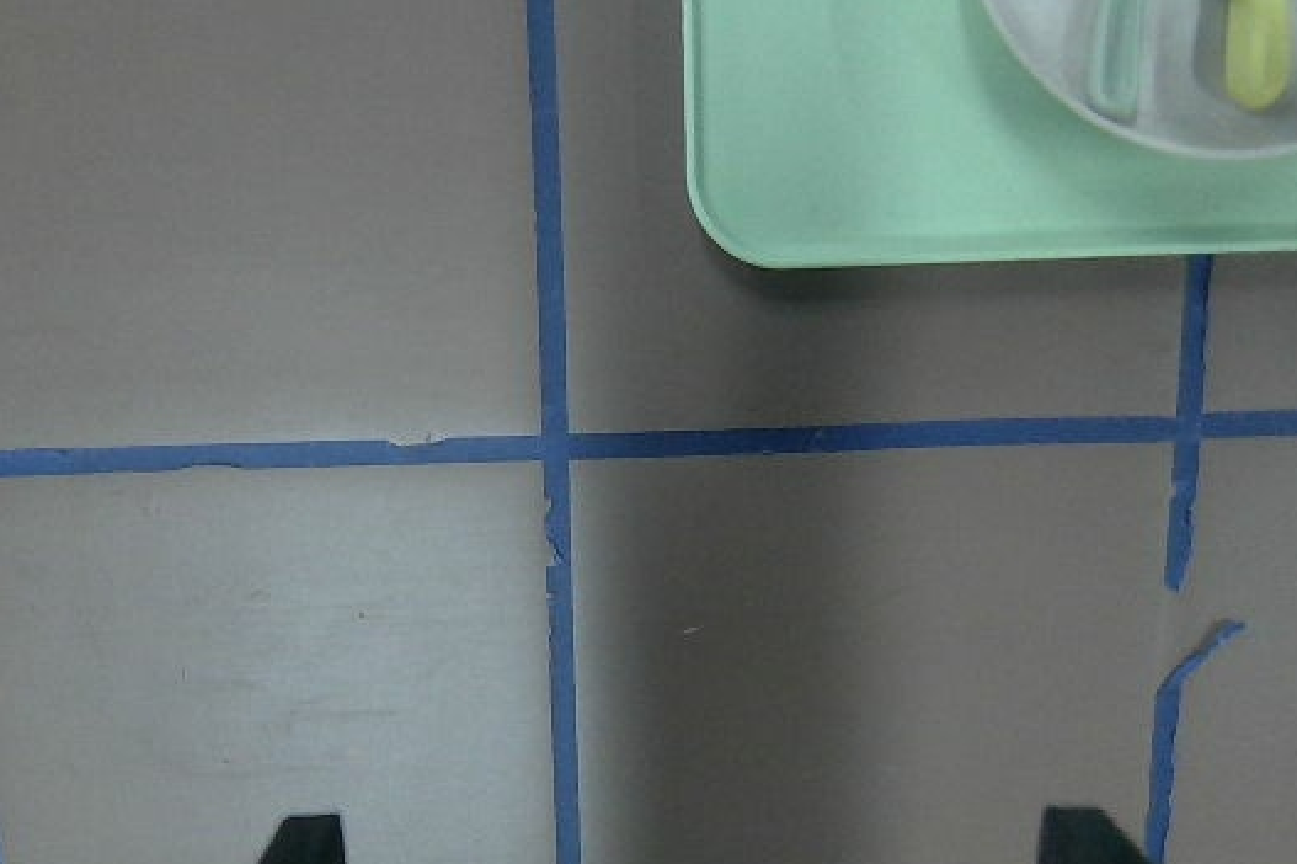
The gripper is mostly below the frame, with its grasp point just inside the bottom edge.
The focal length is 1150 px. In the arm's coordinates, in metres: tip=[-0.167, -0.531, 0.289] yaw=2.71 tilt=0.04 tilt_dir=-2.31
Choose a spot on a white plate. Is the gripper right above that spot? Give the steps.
White plate: at (1047, 13)
Going straight down, the gripper lands at: (644, 534)
Offset right in the picture ≈ 0.146 m
Offset up in the picture ≈ 0.186 m
Picture right, in the arm's axes = (cos(yaw), sin(yaw)) = (cos(2.71), sin(2.71)) = (-0.908, 0.418)
Picture up, in the arm's axes = (-sin(yaw), cos(yaw)) = (-0.418, -0.908)
Move = offset right · picture right + offset up · picture up = 0.146 · (-0.908, 0.418) + 0.186 · (-0.418, -0.908) = (-0.210, -0.108) m
New position = tip + move = (-0.167, -0.531) + (-0.210, -0.108) = (-0.377, -0.639) m
Length of the move = √((-0.210)² + (-0.108)²) = 0.236 m
Lined up (within 0.02 m)? 0.236 ≥ 0.02, so no
